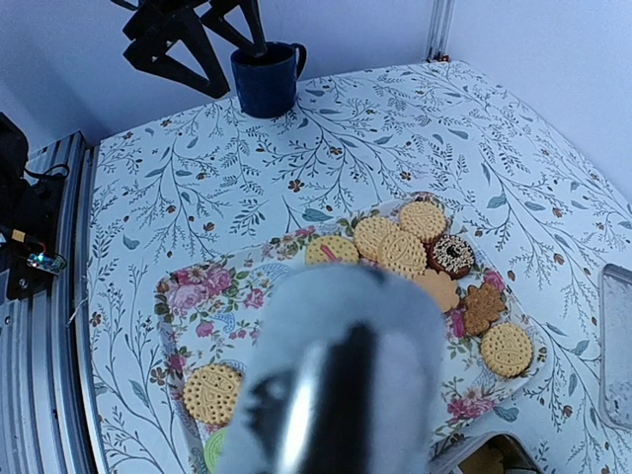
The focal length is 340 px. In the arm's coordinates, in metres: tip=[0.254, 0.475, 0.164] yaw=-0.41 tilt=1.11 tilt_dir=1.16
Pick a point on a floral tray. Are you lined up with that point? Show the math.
Floral tray: at (209, 301)
Spot straight below the gripper: (322, 438)
Error right in the picture ~ -0.096 m
Error up in the picture ~ 0.113 m
Picture right, in the arm's axes = (cos(yaw), sin(yaw)) = (cos(-0.41), sin(-0.41)) = (0.917, -0.399)
Picture up, in the arm's axes = (-sin(yaw), cos(yaw)) = (0.399, 0.917)
Move = error right * picture right + error up * picture up = -0.096 * (0.917, -0.399) + 0.113 * (0.399, 0.917) = (-0.043, 0.142) m
New position = tip + move = (0.254, 0.475) + (-0.043, 0.142) = (0.211, 0.617) m
Length of the move = sqrt((-0.043)**2 + 0.142**2) = 0.148 m
Lined up (within 0.02 m)? 0.148 >= 0.02, so no
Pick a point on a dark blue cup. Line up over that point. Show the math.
Dark blue cup: at (267, 78)
Spot straight below the gripper: (322, 438)
Error right in the picture ~ -0.060 m
Error up in the picture ~ 0.384 m
Picture right, in the arm's axes = (cos(yaw), sin(yaw)) = (cos(-0.41), sin(-0.41)) = (0.917, -0.399)
Picture up, in the arm's axes = (-sin(yaw), cos(yaw)) = (0.399, 0.917)
Move = error right * picture right + error up * picture up = -0.060 * (0.917, -0.399) + 0.384 * (0.399, 0.917) = (0.098, 0.376) m
New position = tip + move = (0.254, 0.475) + (0.098, 0.376) = (0.352, 0.851) m
Length of the move = sqrt(0.098**2 + 0.376**2) = 0.389 m
Lined up already (within 0.02 m)? 0.389 >= 0.02, so no
